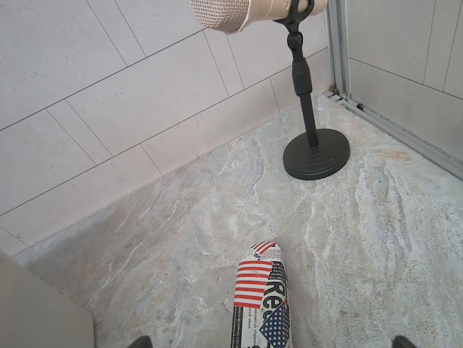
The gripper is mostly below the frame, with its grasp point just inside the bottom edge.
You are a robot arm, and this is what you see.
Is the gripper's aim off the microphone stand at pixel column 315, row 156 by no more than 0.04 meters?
no
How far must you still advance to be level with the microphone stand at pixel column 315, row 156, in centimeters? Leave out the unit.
33.9
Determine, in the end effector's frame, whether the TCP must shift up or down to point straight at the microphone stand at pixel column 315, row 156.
down
